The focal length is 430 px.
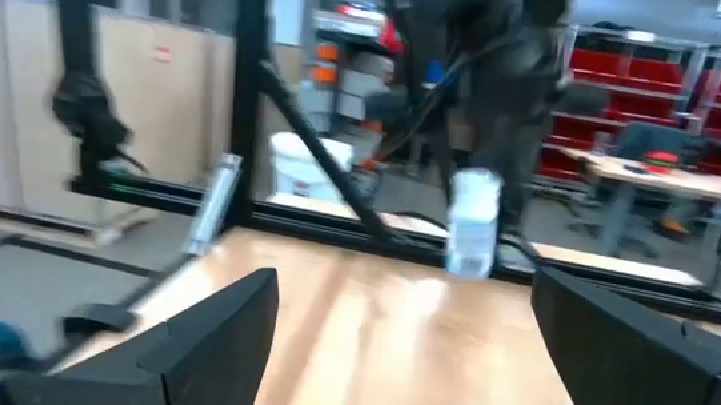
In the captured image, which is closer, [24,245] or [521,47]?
[521,47]

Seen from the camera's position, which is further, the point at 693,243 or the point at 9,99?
the point at 693,243

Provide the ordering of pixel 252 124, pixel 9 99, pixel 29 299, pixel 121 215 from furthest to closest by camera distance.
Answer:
1. pixel 121 215
2. pixel 9 99
3. pixel 29 299
4. pixel 252 124

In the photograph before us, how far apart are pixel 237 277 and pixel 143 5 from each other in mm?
3962

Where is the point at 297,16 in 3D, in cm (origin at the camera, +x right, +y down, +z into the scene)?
(-59.4, -176.0, 409.6)

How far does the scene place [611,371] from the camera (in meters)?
0.08

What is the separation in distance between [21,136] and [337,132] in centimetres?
158.3

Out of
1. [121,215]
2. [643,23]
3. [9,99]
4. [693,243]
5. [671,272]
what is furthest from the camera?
[643,23]

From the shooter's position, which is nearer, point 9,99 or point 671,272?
point 671,272

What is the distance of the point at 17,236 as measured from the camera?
2.08m

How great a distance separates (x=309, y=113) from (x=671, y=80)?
3124 millimetres

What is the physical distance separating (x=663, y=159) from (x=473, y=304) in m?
2.42

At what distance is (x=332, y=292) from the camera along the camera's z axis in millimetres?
501

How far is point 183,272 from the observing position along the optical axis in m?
0.49

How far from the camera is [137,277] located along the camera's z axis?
1.89m

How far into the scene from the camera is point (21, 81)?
1.87 metres

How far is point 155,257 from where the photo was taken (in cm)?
206.3

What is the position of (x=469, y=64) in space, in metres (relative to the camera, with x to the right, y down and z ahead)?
(0.079, -0.099, 0.311)

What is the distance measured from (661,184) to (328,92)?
1766 millimetres

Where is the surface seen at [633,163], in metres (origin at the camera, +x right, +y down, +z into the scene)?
(1.553, -0.223, 2.425)

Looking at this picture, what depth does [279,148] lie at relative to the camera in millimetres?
2233

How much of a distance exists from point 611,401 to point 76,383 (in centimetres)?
8.3

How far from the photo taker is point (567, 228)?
3265 mm
